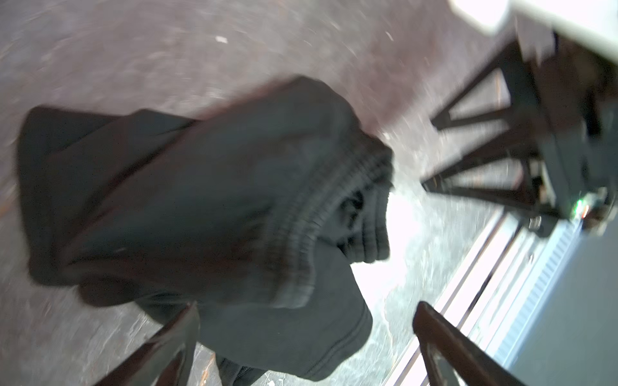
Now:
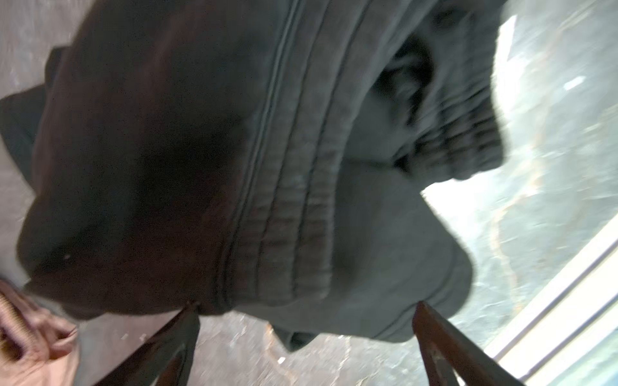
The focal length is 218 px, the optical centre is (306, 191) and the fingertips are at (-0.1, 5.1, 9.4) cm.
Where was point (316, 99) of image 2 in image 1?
[313, 201]
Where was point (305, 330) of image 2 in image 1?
[253, 366]
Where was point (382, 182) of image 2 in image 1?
[331, 254]
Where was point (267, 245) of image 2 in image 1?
[282, 265]
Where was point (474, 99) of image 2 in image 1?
[377, 222]
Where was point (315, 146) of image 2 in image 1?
[306, 223]
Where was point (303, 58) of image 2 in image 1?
[314, 182]
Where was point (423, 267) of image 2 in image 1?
[346, 312]
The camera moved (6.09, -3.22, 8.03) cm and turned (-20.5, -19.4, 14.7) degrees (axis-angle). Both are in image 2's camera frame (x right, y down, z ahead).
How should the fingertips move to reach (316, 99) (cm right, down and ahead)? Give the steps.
Same point in image 1: (313, 201)
Lens distortion: small
Corrected for the turn = (313, 201) rotated by (20.5, 19.4, -14.7) degrees = (385, 106)
Parallax in x = 385 - 316 = 69 px
Pixels from centre = 385 - 306 = 79 px
Depth = (focal length × move right - pixels from centre × move ahead) / parallax = (218 × 6.09 - 79 × 8.03) / 69 = (1327.62 - 634.37) / 69 = 693.25 / 69 = 10.0 cm
Right of the camera ≈ 0.4 cm
Down from the camera ≈ -4.0 cm
From the fingertips = (right, down, depth) - fingertips = (0.4, -4.0, 10.0) - (-0.1, 5.1, 9.4) = (0.5, -9.1, 0.6) cm
Between the fingers? no
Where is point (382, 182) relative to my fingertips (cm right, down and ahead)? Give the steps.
Same point in image 1: (331, 254)
Lens distortion: small
Corrected for the turn = (331, 254) rotated by (20.5, 19.4, -14.7) degrees = (416, 158)
Parallax in x = 416 - 382 = 34 px
Pixels from centre = 416 - 306 = 110 px
Depth = (focal length × move right - pixels from centre × move ahead) / parallax = (218 × 6.09 - 110 × 8.03) / 34 = (1327.62 - 883.3) / 34 = 444.32 / 34 = 13.1 cm
Right of the camera = (x - centre x) × depth / focal length = (382 - 306) × 13.1 / 218 = 4.6 cm
Down from the camera = (y - centre y) × depth / focal length = (182 - 191) × 13.1 / 218 = -0.5 cm
From the fingertips = (right, down, depth) - fingertips = (4.6, -0.5, 13.1) - (-0.1, 5.1, 9.4) = (4.7, -5.6, 3.7) cm
Between the fingers? no
